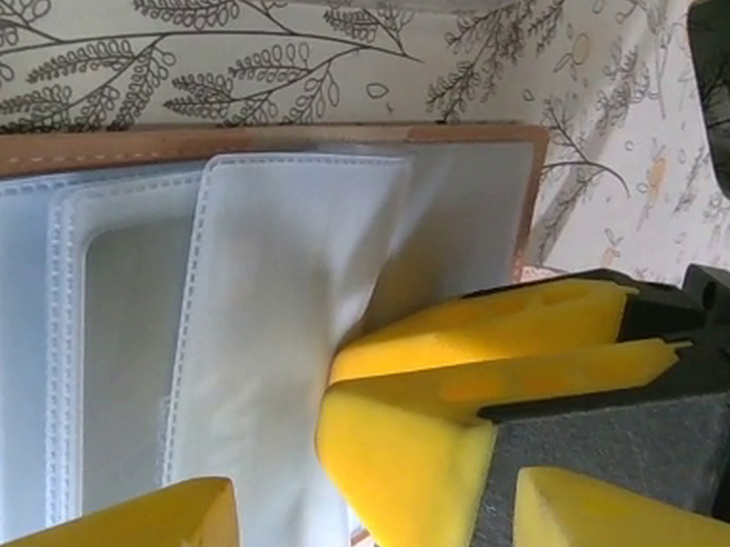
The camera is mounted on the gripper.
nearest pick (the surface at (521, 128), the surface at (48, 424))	The surface at (48, 424)
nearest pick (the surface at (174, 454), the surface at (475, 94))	The surface at (174, 454)
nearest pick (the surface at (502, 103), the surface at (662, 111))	The surface at (502, 103)
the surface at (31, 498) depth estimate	112mm
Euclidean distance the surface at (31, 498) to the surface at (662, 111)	242mm
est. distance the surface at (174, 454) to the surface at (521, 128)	120mm
